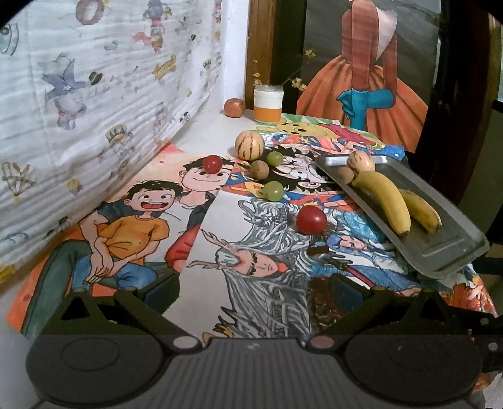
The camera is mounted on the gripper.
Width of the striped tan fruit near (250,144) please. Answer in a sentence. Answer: Width-wise, the striped tan fruit near (250,144) comes in at 4.9 centimetres.
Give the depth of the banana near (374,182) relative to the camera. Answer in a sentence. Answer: The banana near (374,182) sits 29.4 centimetres from the camera.
